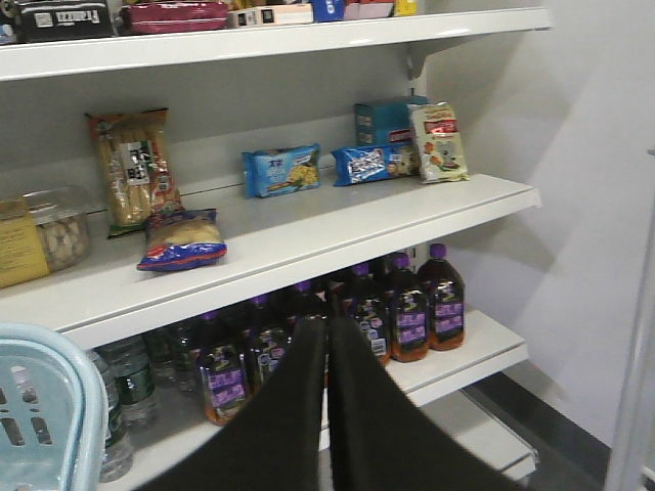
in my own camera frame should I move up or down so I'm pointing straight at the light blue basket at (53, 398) down
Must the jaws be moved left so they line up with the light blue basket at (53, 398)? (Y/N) Y
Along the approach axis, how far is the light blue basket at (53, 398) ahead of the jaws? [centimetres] 12.4
